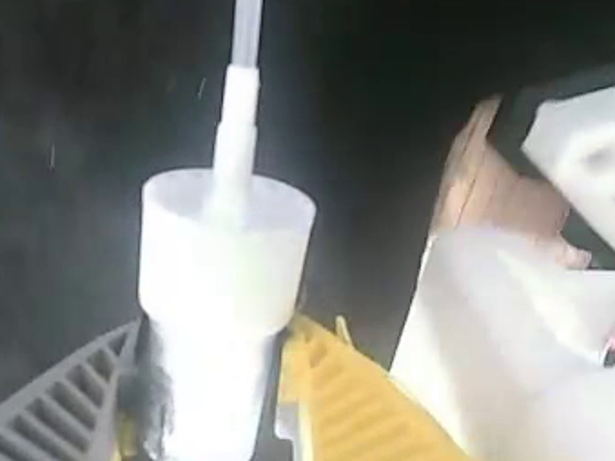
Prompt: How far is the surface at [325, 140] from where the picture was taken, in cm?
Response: 17.6 centimeters from the camera.

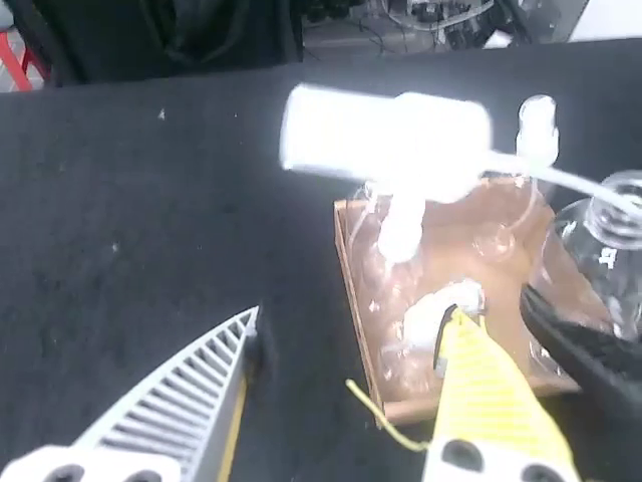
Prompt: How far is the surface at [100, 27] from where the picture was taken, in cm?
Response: 65.2 centimeters from the camera.

